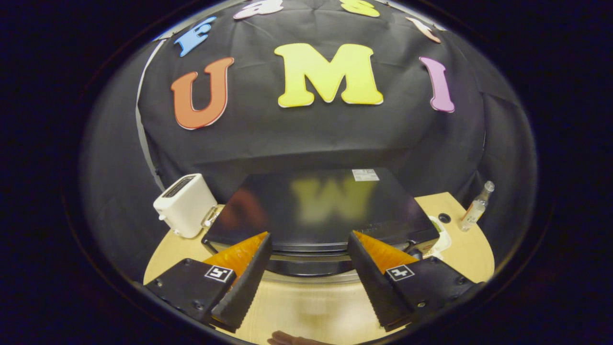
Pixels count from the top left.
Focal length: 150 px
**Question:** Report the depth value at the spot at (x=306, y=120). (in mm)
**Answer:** Roughly 449 millimeters from the viewpoint.

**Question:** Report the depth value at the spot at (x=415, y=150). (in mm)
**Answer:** Roughly 484 millimeters from the viewpoint.

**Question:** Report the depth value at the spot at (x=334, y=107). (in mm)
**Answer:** Roughly 432 millimeters from the viewpoint.

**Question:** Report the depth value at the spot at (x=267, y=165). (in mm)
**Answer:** Roughly 504 millimeters from the viewpoint.

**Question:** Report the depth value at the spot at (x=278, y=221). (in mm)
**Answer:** Roughly 195 millimeters from the viewpoint.

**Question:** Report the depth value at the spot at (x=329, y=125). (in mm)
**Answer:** Roughly 456 millimeters from the viewpoint.

